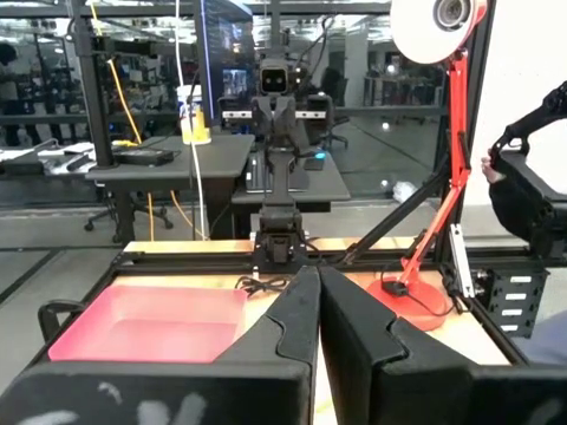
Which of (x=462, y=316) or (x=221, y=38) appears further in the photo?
(x=221, y=38)

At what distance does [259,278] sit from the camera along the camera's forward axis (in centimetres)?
82.5

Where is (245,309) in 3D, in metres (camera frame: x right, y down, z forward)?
(-0.066, 0.168, 0.658)

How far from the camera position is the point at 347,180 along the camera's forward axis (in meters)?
3.48

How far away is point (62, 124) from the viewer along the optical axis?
10.371ft

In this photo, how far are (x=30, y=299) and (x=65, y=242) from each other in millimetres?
707

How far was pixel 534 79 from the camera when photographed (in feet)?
9.22

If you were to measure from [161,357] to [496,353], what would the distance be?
533mm

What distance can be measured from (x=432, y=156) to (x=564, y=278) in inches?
63.08

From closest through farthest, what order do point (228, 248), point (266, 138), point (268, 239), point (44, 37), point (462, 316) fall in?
point (266, 138)
point (462, 316)
point (268, 239)
point (228, 248)
point (44, 37)

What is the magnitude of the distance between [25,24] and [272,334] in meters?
3.88

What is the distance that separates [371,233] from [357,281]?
0.367 feet

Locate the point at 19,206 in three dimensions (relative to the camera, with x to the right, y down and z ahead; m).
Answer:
(-2.300, -0.057, 3.294)

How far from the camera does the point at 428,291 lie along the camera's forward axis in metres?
0.72

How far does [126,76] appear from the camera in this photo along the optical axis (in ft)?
9.99

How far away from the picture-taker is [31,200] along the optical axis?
3.31 m

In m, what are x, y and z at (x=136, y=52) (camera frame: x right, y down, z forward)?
(-0.434, -0.473, 1.126)

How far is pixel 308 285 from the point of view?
0.09 meters

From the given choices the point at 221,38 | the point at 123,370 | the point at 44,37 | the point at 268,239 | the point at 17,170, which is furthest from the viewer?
the point at 44,37

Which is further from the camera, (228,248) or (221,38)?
(221,38)

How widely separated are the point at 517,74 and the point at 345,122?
1.34 m

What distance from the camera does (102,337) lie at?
2.073 feet

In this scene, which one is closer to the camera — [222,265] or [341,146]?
[222,265]
